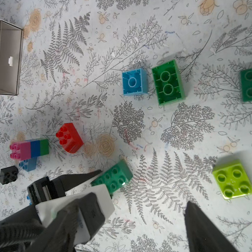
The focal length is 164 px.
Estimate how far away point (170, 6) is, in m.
0.226
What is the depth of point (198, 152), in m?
0.216
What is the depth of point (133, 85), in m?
0.237
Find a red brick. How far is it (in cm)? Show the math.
Position in the image: (70, 136)
Edges: (62, 126), (76, 151)
Span in the image = √((76 - 62)² + (151 - 126)²) = 29 px
Actual span ≈ 5.2 cm
Distance from the camera = focal length × actual span / span in the image = 164 × 5.2 / 29 = 29.4 cm
